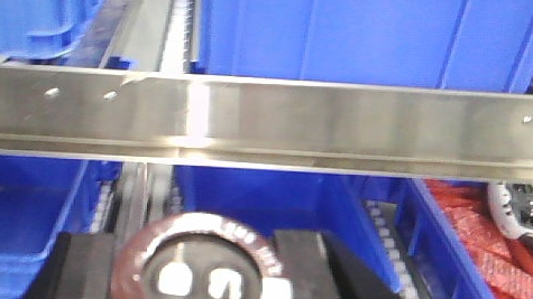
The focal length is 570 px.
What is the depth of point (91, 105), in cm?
55.4
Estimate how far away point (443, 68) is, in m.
0.551
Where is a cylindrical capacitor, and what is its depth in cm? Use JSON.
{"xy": [201, 293], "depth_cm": 9.1}
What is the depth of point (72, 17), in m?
0.585
